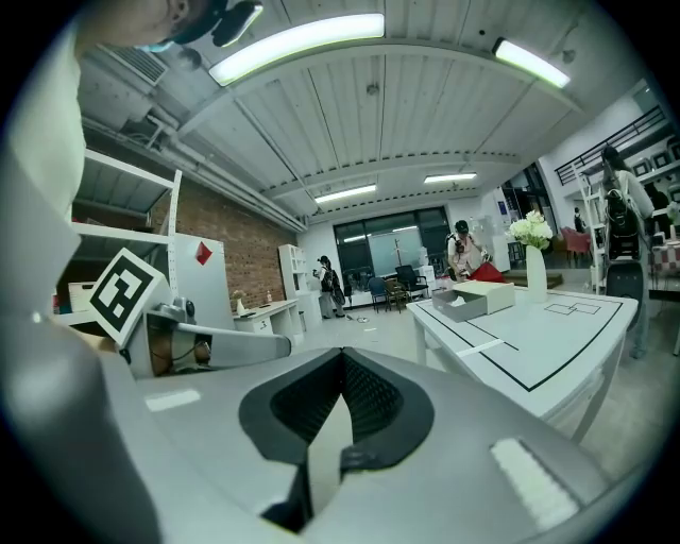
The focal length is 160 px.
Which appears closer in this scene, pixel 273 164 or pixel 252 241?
pixel 273 164

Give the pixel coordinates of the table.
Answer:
(553,340)

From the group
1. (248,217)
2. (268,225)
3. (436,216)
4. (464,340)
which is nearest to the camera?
(464,340)

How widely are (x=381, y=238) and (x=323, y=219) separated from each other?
1.690 meters

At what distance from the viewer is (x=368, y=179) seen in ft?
9.703

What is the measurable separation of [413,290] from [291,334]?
2.609 meters

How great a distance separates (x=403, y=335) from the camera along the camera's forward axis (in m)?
2.096

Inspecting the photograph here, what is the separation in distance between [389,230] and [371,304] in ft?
6.726

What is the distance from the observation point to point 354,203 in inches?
159.50

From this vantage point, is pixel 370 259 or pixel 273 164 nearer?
pixel 273 164

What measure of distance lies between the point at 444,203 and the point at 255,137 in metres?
4.539

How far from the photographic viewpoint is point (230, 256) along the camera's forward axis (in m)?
2.036

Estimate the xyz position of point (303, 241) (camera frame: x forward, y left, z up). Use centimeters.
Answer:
(439.9, 110.5, 81.0)

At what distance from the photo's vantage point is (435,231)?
3.964 meters

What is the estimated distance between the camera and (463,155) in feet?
6.992

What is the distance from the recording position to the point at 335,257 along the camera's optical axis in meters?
4.231

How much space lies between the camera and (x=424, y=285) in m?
3.332

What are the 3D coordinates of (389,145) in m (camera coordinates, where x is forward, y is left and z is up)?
(2.041, -0.719, 1.929)
